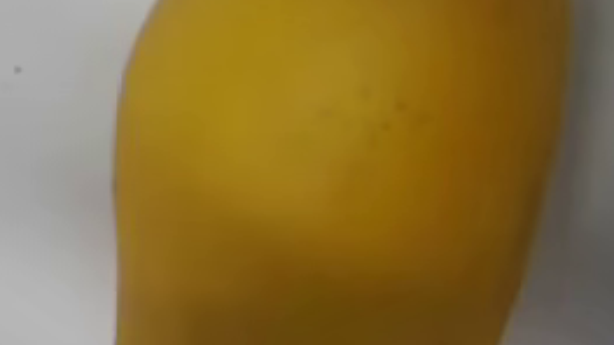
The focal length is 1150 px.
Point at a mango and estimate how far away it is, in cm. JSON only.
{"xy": [344, 101], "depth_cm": 14.7}
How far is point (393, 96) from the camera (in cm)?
14.6
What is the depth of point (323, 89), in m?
0.15
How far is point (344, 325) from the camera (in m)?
0.15
